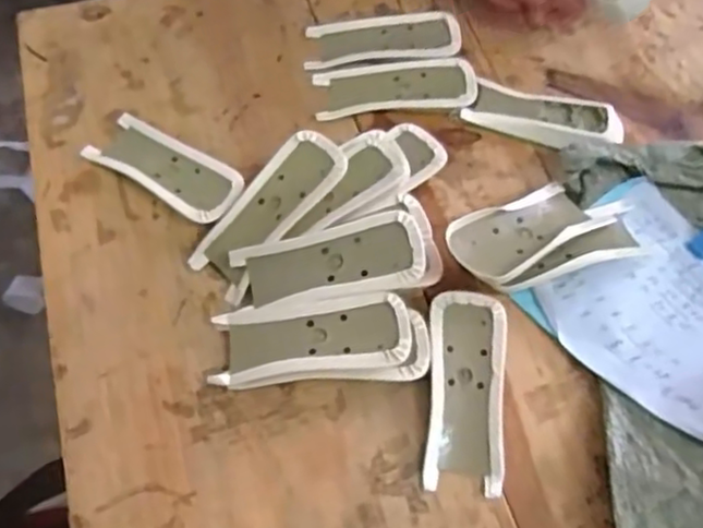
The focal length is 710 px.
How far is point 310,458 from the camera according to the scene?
40.4 cm

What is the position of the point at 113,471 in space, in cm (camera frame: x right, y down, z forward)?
(-13.3, 11.6, 39.1)

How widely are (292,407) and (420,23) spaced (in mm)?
324

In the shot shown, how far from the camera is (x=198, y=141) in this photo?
0.510m

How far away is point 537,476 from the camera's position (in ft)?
1.355

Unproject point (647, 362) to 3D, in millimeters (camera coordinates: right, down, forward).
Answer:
(180, 60, 441)

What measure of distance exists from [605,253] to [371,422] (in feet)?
0.613

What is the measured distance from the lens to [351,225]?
43.2 centimetres

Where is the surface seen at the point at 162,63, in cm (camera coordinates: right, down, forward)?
(-14.5, -15.4, 54.1)

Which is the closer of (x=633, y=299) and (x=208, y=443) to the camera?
(x=208, y=443)

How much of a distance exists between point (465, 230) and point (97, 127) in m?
0.273

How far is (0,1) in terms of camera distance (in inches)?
61.44

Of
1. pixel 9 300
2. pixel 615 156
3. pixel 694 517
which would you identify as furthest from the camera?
pixel 9 300

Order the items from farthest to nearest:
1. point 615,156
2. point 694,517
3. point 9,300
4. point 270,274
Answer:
point 9,300, point 615,156, point 270,274, point 694,517

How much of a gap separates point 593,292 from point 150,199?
297mm

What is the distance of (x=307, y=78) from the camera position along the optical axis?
0.547 meters

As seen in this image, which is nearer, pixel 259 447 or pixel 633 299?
pixel 259 447

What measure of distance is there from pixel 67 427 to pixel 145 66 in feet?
0.925

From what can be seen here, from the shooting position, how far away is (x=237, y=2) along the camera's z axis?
0.586 metres

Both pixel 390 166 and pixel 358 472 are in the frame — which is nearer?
pixel 358 472

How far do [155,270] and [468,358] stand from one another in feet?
0.676

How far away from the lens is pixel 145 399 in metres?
0.414

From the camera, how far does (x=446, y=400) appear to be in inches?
16.71
